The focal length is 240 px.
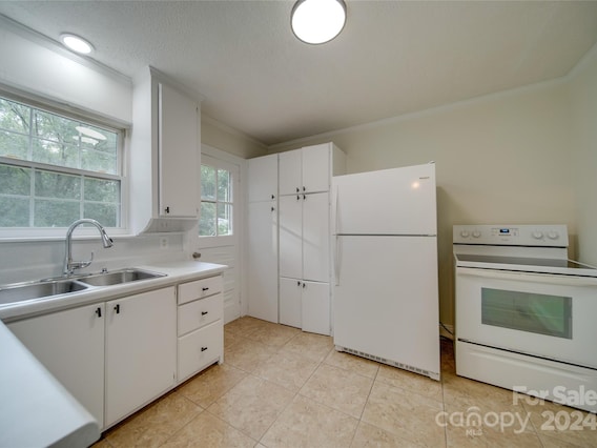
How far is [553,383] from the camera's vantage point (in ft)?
5.47

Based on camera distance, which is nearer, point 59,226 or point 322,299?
point 59,226

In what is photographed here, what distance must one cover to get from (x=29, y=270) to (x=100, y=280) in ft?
1.22

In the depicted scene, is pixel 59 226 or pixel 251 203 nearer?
pixel 59 226

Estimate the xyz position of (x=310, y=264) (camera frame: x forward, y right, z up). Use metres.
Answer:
(2.69, 0.12, -0.46)

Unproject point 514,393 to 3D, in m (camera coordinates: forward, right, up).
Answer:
(1.75, 1.49, -1.19)

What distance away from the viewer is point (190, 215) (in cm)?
201

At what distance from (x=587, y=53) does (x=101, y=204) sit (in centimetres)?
379

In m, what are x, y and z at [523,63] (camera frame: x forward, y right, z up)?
(1.91, 1.70, 1.22)

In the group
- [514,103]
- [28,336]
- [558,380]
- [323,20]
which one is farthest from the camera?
[514,103]

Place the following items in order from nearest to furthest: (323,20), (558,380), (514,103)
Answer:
(323,20), (558,380), (514,103)

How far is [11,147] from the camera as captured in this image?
1366 millimetres

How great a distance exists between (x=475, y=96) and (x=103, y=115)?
326cm

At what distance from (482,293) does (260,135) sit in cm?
284

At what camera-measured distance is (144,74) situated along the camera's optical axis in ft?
5.81

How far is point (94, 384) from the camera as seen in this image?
1.21 meters

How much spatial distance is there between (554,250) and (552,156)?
82cm

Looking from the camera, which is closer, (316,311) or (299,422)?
(299,422)

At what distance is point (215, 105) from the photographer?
2321 mm

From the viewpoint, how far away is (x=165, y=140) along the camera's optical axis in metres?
1.82

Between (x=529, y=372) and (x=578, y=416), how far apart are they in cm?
27

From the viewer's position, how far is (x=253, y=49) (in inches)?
63.6

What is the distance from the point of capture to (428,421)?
1.50m
